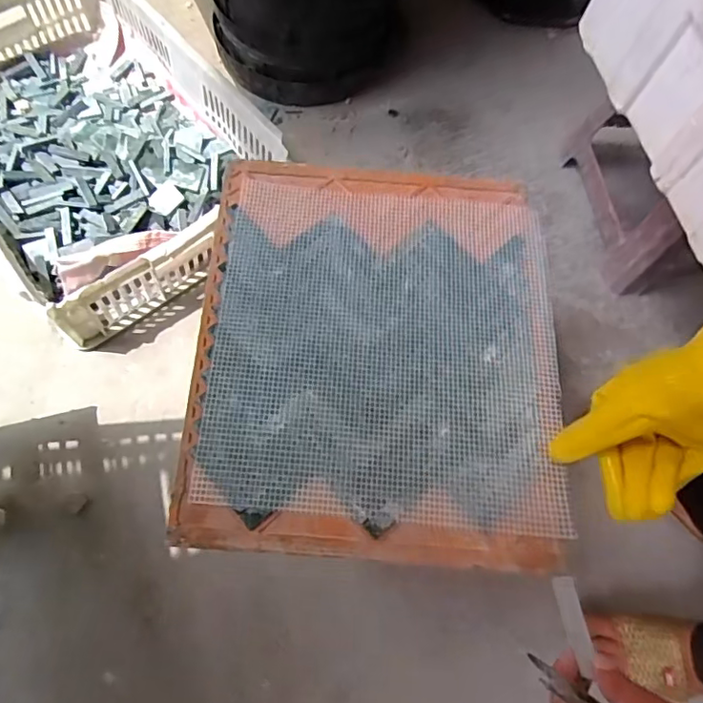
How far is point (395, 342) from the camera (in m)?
0.452
